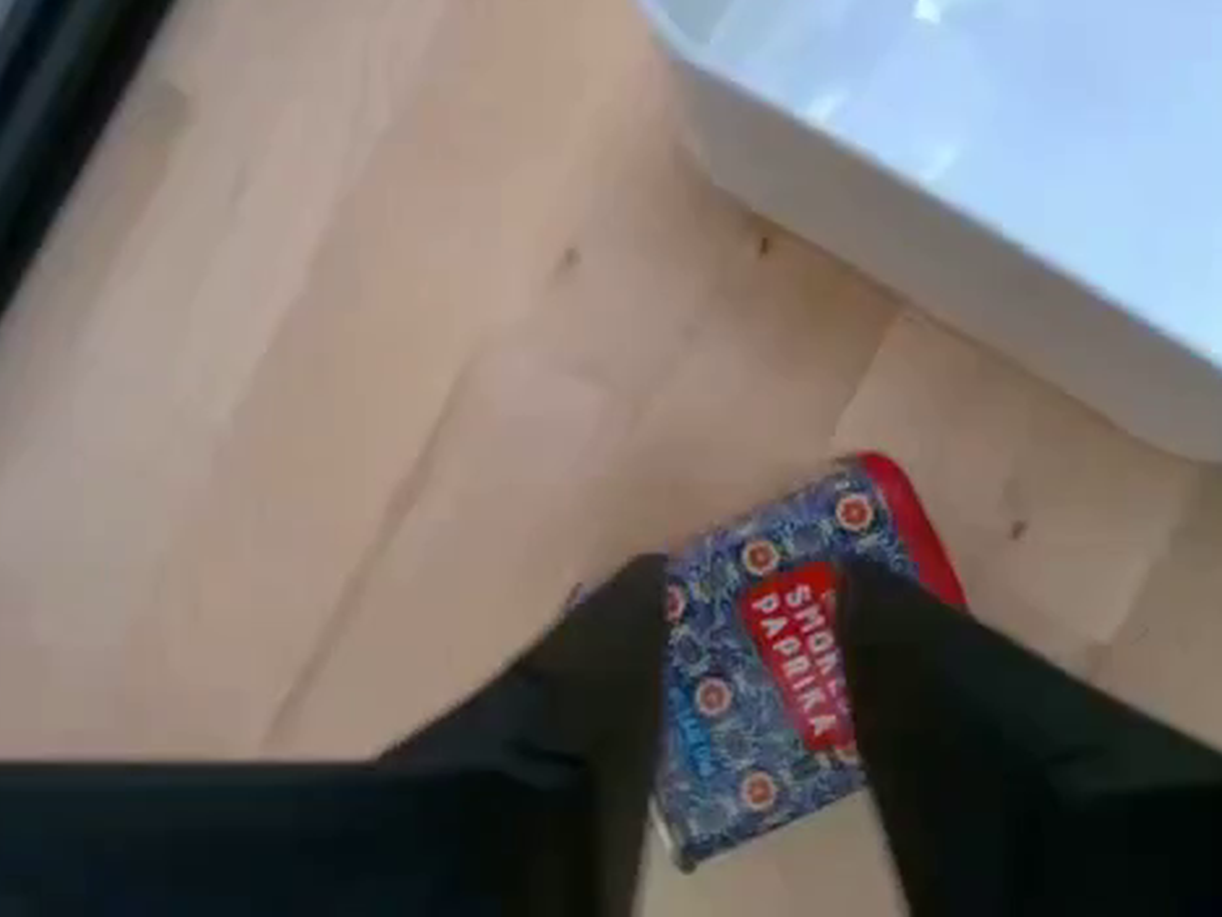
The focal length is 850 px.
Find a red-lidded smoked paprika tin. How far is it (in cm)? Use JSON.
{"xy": [758, 761], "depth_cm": 17.8}
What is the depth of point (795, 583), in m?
0.175
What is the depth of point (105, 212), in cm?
22.3
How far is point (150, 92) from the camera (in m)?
0.223
